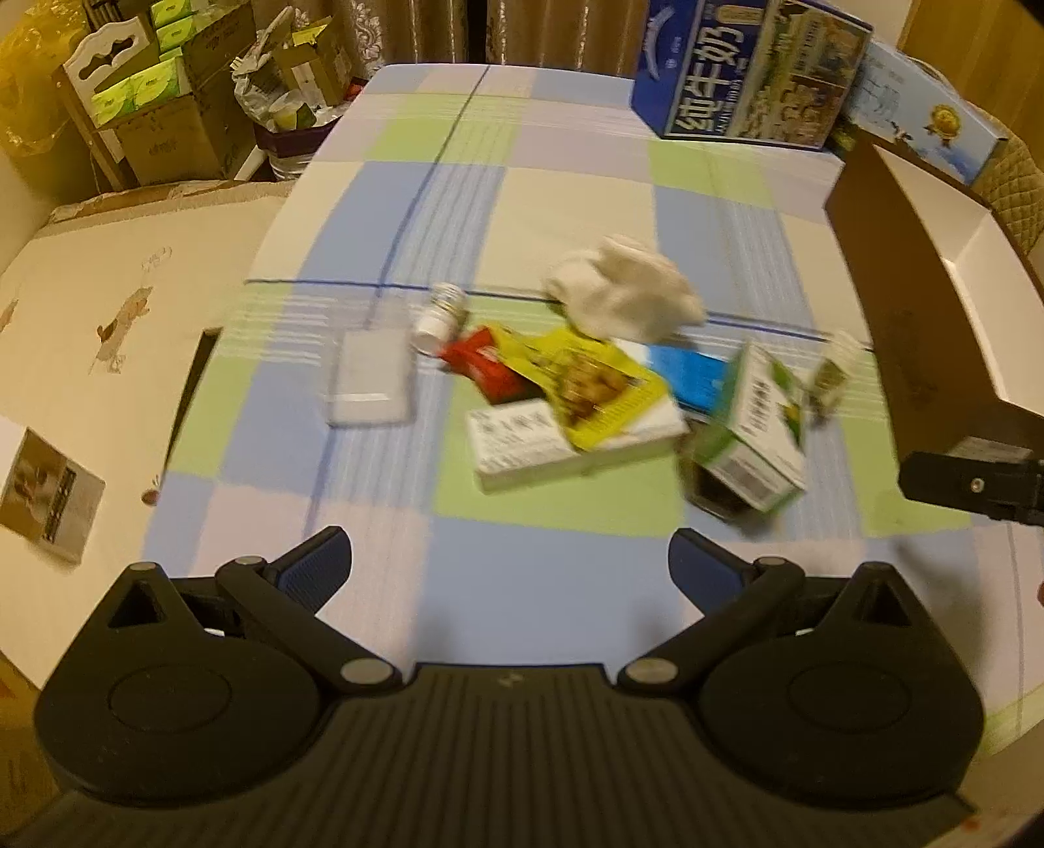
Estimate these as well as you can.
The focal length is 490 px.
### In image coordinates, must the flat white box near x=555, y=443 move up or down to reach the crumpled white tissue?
up

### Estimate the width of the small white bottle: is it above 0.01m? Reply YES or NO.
YES

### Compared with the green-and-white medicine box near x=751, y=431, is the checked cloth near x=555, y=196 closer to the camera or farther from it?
farther

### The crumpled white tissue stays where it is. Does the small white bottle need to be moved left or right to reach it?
right

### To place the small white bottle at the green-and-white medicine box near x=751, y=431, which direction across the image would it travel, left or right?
right

